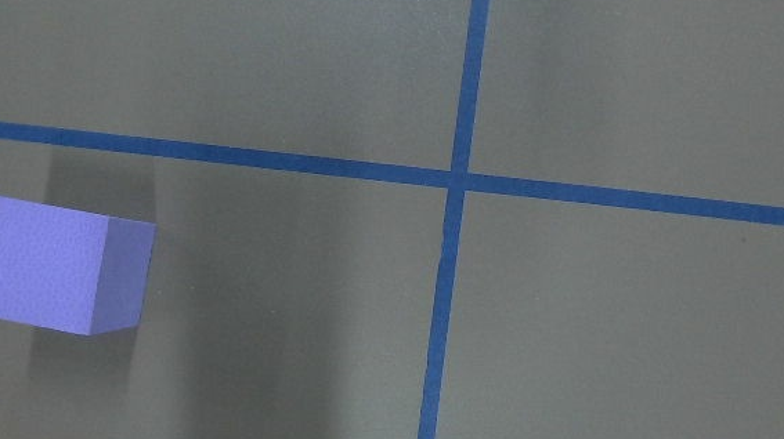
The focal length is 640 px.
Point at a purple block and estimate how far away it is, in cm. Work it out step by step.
Location: (64, 269)
Endpoints: (54, 329), (75, 210)
Size in pixels = sqrt((75 - 54)^2 + (329 - 210)^2) = 121 px
Real size: about 6.1 cm
Depth = focal length * real size / size in pixels = 640 * 6.1 / 121 = 32.3 cm
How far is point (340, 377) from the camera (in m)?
0.372
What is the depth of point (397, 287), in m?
0.370
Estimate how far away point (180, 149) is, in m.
0.374
